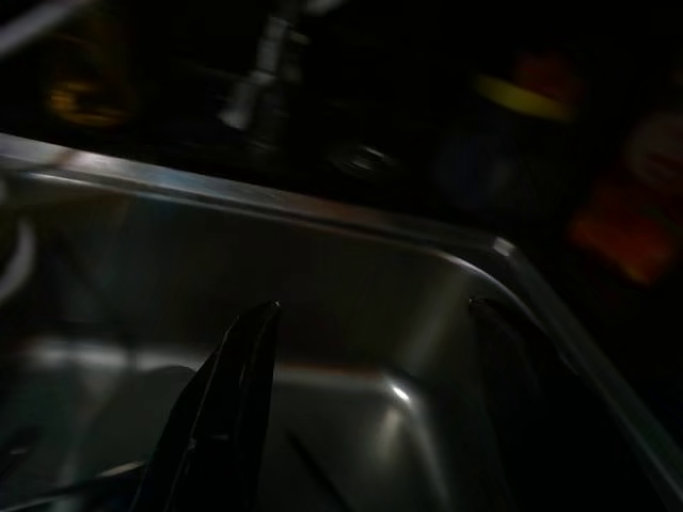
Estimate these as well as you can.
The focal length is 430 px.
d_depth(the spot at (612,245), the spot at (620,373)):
96 mm.
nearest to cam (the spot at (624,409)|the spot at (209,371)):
The spot at (209,371).
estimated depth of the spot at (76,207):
359 mm.
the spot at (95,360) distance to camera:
419 mm.
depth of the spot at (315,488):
392 mm.
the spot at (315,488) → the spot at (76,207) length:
324 mm.
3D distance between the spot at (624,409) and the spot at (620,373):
25 mm.
